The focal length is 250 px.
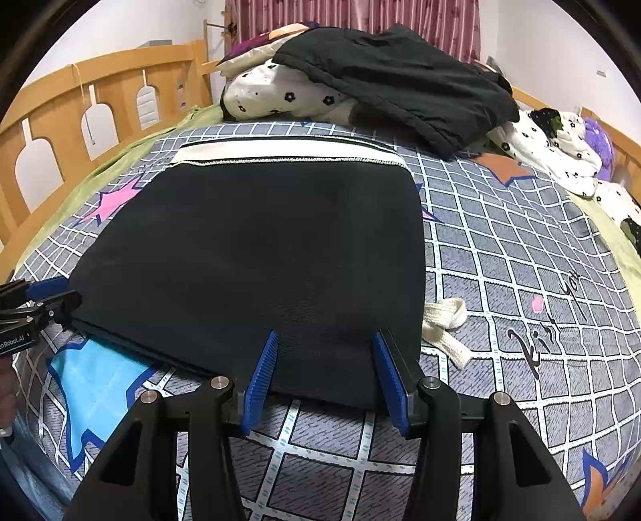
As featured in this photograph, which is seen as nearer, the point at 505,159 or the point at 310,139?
the point at 310,139

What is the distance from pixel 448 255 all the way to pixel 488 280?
46mm

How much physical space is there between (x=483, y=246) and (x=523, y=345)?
118mm

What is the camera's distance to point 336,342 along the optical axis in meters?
0.119

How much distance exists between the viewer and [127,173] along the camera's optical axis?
40.2 centimetres

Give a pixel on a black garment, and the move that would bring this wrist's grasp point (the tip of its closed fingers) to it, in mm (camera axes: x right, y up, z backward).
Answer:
(401, 80), offset (146, 408, -224)

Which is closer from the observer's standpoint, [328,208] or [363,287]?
[363,287]

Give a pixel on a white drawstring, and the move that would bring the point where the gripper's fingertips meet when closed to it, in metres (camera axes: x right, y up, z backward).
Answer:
(445, 325), offset (0.076, 0.003, -0.014)

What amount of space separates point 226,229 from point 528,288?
0.277 meters

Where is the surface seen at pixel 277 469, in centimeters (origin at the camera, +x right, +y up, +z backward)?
(-2.4, -10.0, -9.5)

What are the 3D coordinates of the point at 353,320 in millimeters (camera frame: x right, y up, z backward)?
(15, -24, -125)

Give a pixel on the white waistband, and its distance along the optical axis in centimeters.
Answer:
(281, 154), 22.9 centimeters

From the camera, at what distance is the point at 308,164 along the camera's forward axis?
21.4 cm

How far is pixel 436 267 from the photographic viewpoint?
20.0 centimetres

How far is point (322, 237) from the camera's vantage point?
0.158 m

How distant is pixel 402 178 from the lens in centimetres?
19.1

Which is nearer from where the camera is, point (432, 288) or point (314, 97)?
point (432, 288)

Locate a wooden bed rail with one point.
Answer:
(60, 120)

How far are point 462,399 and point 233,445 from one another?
0.369ft

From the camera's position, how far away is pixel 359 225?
0.161 meters

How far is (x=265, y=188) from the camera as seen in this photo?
198 mm
